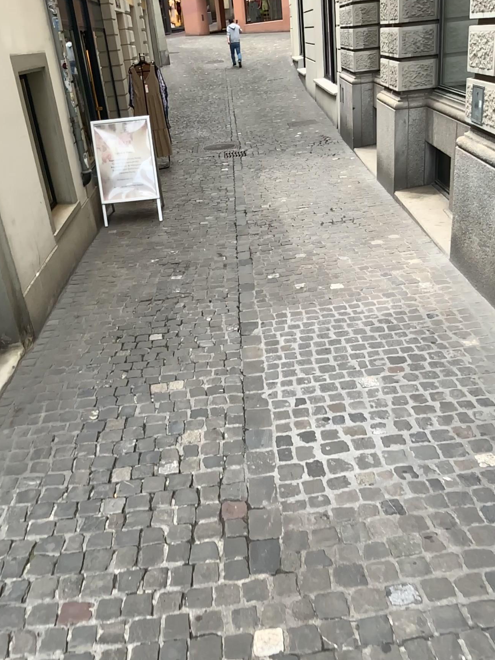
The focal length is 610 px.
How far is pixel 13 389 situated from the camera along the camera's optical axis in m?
3.44

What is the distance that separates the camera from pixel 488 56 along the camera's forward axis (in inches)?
141

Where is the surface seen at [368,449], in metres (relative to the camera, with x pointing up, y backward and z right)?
(-0.52, -2.66, 0.53)

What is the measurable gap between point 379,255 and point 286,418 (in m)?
2.40

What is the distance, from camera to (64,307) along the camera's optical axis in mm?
4592

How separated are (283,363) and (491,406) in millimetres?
1134

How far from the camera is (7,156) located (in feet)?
13.3

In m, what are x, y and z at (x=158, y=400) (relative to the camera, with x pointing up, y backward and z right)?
(-0.38, -3.21, -0.47)

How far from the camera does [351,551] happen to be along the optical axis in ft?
7.01

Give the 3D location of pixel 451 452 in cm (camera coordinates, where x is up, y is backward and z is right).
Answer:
(-52, -258, 87)

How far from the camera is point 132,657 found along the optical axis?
1.83 m

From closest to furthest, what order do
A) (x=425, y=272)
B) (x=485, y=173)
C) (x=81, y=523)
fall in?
(x=81, y=523) → (x=485, y=173) → (x=425, y=272)

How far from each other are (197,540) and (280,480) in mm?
447

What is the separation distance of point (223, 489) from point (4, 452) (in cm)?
110

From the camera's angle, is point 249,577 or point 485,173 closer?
point 249,577

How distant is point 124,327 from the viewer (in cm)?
416

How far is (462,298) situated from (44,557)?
304 cm

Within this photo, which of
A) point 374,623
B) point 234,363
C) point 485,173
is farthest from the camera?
point 485,173

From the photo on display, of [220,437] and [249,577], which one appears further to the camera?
[220,437]

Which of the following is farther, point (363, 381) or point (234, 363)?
point (234, 363)

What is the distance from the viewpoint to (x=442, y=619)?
72.4 inches

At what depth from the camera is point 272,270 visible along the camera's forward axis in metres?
4.87

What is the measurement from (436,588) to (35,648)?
4.18 feet
